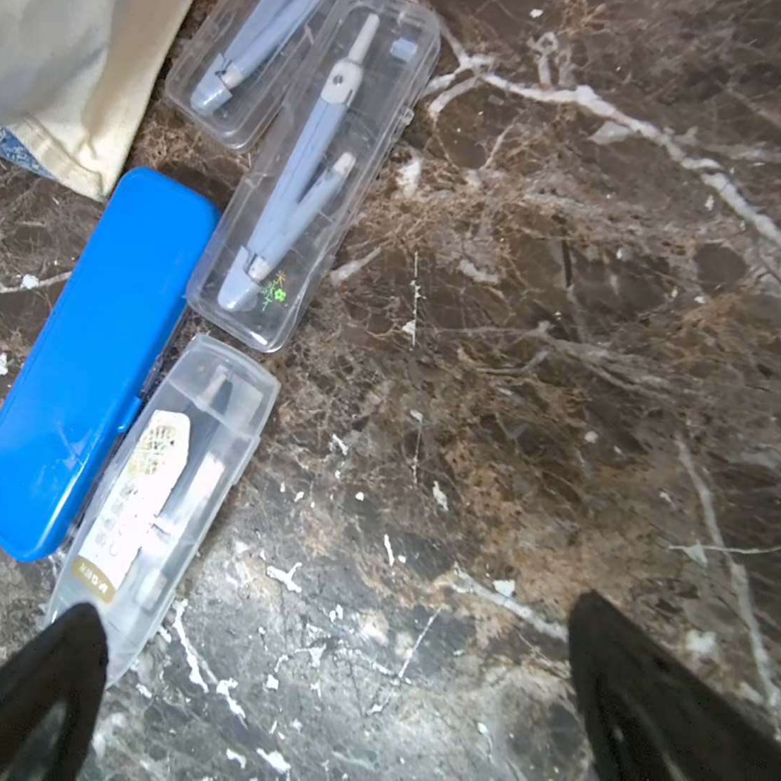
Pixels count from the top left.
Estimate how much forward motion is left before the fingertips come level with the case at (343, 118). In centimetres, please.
14.7 cm
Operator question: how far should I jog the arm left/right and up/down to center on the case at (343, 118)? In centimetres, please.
right: 0.2 cm, up: 8.1 cm
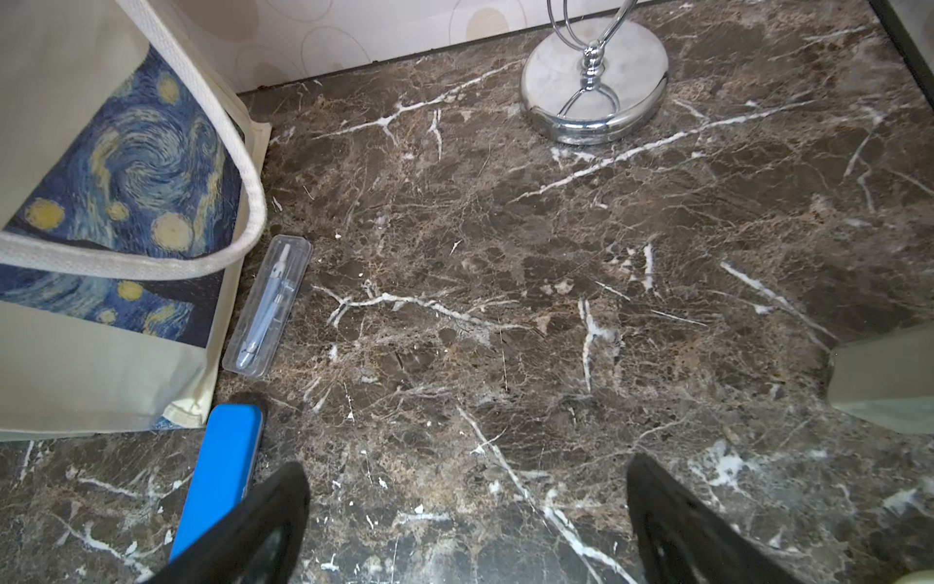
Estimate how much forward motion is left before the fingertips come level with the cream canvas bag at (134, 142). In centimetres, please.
19.2 cm
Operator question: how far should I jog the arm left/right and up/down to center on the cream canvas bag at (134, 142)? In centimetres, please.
left: 24.2 cm, up: 7.1 cm
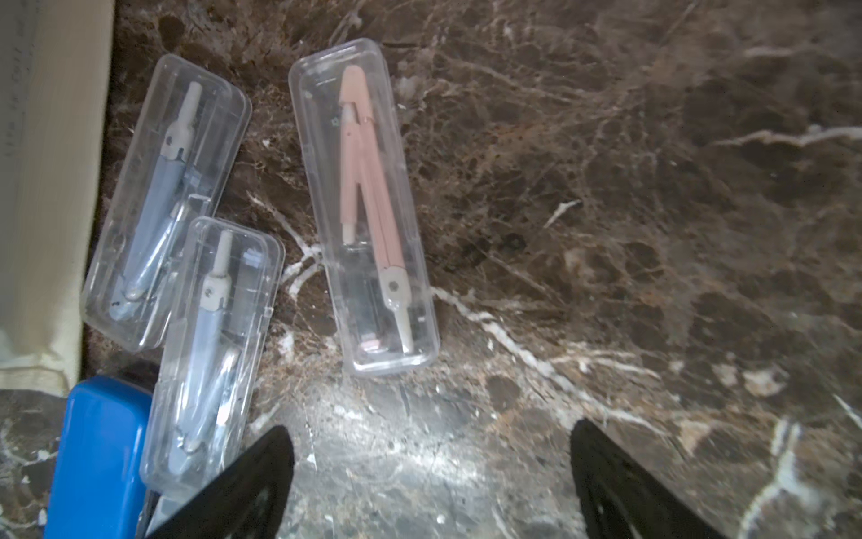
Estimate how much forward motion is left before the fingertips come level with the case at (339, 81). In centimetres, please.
9.5 cm
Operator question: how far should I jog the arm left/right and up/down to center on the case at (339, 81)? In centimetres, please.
left: 4.2 cm, up: 9.7 cm
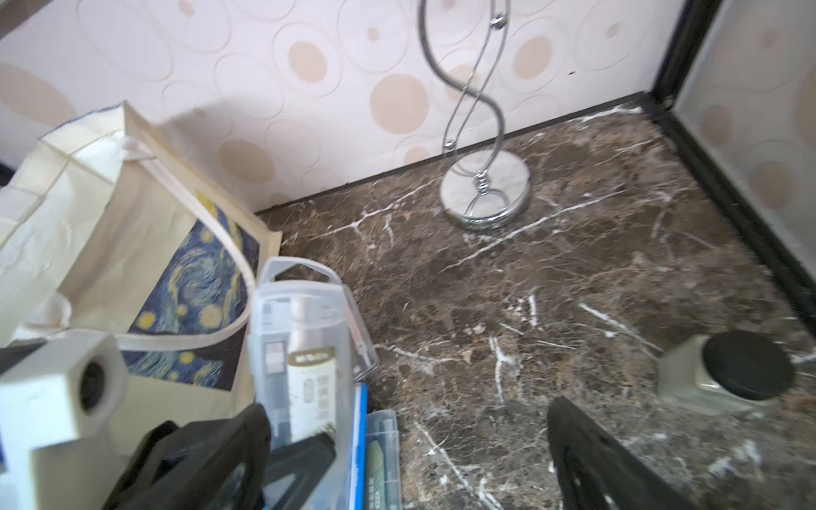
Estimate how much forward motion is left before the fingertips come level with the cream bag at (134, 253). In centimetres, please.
18.8 cm
